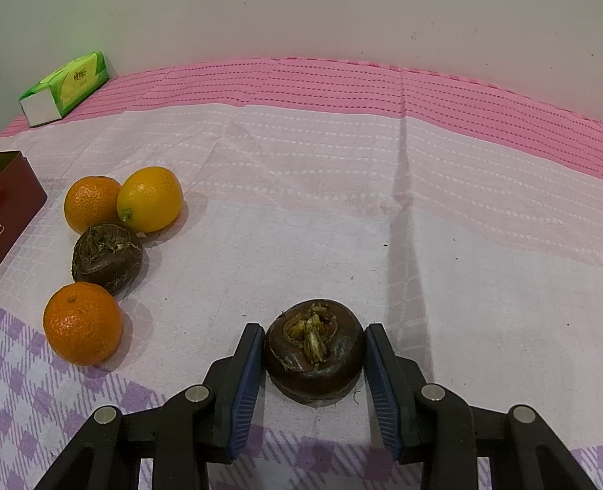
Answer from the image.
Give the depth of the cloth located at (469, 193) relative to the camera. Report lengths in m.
0.182
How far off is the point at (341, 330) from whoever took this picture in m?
0.107
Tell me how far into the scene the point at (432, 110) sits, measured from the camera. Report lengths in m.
0.260
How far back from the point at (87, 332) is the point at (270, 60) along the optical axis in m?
0.251
